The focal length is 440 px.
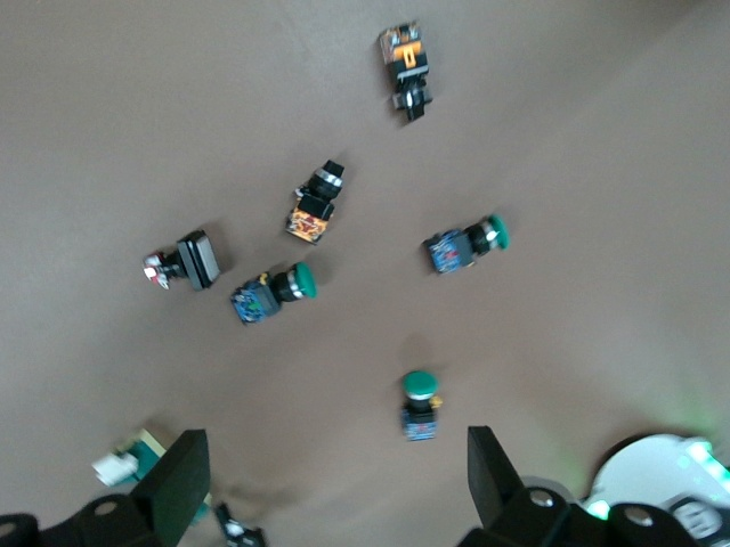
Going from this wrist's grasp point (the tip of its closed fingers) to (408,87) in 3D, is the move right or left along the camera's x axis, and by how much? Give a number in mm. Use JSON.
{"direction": "right", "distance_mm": 47}

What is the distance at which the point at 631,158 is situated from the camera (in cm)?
46.4

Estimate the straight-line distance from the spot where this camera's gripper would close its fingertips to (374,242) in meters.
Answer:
0.31

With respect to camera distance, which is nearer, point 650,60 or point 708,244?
point 650,60

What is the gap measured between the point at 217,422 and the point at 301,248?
0.23m

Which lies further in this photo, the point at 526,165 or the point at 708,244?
the point at 708,244

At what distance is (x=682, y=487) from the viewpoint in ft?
1.78

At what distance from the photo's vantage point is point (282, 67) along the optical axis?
388mm

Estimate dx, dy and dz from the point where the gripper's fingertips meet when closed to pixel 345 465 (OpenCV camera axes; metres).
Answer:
(-0.017, 0.177, 0.383)

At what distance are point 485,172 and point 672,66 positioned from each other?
21.3 centimetres

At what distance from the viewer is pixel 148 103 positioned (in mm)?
382

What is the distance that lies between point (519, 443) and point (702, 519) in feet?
0.67

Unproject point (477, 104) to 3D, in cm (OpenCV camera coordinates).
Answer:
(10.5, -16.5, 42.3)

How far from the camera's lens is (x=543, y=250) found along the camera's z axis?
1.594ft

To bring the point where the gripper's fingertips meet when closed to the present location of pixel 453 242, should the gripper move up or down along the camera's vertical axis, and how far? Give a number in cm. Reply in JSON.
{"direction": "up", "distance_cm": 9.3}

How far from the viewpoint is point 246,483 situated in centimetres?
53.5

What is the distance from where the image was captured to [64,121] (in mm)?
378

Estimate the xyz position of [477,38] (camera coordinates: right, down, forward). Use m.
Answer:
(0.101, -0.218, 0.403)

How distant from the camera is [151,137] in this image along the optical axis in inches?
15.42

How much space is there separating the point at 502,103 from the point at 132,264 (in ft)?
1.29

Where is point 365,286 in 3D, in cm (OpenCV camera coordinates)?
(-0.2, 1.2, 47.0)

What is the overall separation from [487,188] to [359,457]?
355mm

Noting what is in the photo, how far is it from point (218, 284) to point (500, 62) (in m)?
0.35

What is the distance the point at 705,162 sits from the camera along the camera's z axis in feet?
1.57

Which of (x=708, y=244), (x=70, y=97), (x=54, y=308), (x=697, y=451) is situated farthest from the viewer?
(x=697, y=451)

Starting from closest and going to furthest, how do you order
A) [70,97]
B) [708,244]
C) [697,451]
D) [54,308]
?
1. [70,97]
2. [54,308]
3. [708,244]
4. [697,451]

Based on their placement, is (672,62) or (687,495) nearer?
(672,62)
